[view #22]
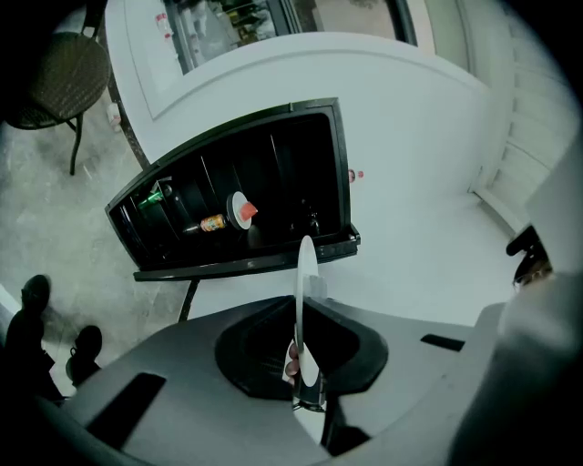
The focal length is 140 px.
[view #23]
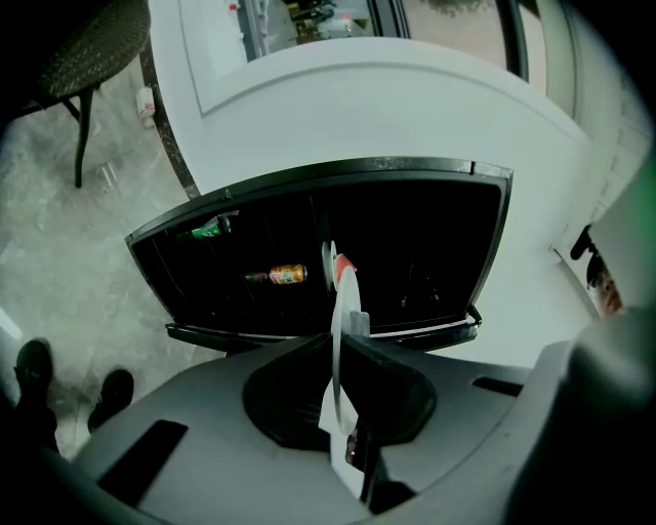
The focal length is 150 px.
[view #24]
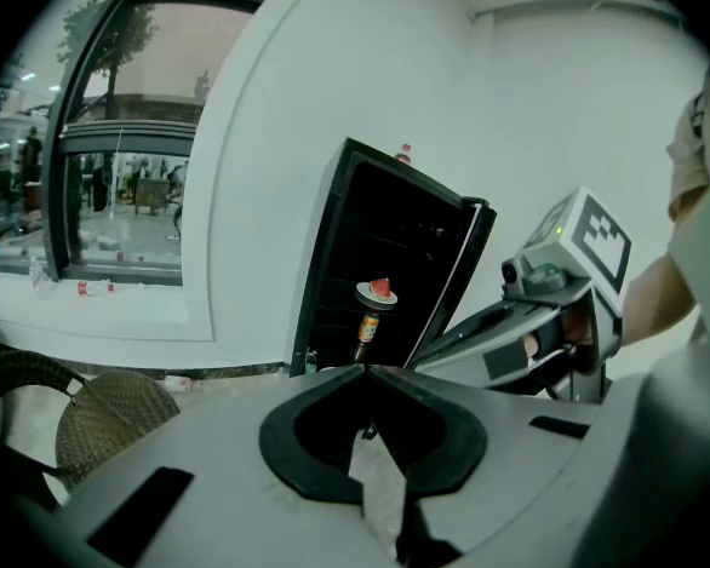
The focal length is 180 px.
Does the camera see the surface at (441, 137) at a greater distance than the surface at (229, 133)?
Yes.
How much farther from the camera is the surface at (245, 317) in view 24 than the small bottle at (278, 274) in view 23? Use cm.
21 cm.
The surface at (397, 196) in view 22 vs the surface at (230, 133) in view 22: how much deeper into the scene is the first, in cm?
About 49 cm.
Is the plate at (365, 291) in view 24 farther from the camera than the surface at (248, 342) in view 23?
Yes.
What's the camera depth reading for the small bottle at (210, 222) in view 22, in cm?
About 53 cm.
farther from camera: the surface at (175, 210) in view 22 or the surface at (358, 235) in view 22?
The surface at (175, 210) in view 22.
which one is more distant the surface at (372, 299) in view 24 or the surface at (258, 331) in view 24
The surface at (258, 331) in view 24.
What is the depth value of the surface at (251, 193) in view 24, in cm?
About 51 cm.
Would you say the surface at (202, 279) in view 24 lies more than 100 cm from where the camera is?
No.
